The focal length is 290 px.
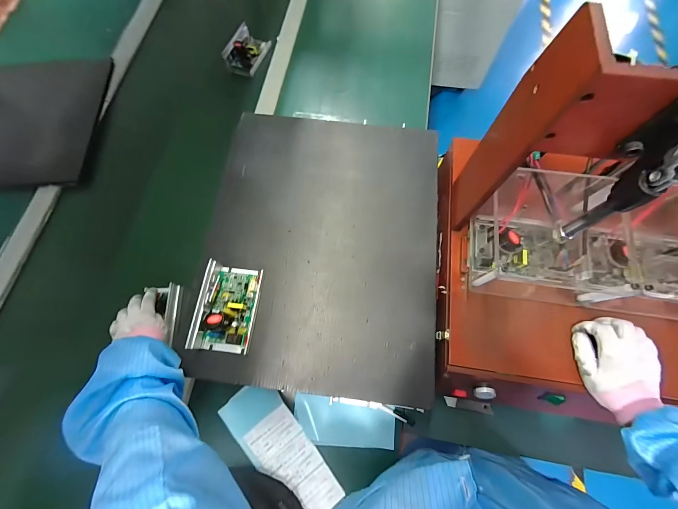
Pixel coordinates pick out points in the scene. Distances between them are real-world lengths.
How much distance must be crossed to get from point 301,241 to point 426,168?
271 millimetres

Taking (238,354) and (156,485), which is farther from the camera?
(238,354)

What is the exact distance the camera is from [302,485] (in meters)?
0.494

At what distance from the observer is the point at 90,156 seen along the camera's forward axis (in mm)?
720

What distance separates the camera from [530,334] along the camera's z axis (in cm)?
42.4

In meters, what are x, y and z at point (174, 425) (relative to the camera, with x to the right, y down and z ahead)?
(-0.195, 0.202, 0.338)

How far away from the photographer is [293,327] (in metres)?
0.446

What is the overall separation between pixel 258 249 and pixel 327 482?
16.42 inches

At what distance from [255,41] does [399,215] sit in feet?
2.255

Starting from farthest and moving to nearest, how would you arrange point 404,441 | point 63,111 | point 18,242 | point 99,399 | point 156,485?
point 63,111 > point 18,242 > point 404,441 > point 99,399 > point 156,485

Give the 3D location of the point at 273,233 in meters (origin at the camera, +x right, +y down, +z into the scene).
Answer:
(-0.114, -0.037, 0.497)

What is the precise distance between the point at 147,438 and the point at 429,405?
0.352m

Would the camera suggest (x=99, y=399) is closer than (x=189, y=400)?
Yes

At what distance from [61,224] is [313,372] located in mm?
733

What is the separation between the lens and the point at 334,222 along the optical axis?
516 millimetres

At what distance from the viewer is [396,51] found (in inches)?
29.19

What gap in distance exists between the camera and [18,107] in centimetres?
85.7

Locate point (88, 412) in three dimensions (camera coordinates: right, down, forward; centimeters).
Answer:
(-32.3, 20.4, 36.8)

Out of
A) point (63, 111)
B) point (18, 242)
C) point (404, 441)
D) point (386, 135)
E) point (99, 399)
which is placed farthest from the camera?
point (63, 111)

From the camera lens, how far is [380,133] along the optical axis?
0.568 meters

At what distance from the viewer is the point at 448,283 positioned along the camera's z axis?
17.68 inches

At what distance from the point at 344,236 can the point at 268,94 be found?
0.502 m

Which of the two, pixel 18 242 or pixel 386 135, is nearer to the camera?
pixel 386 135
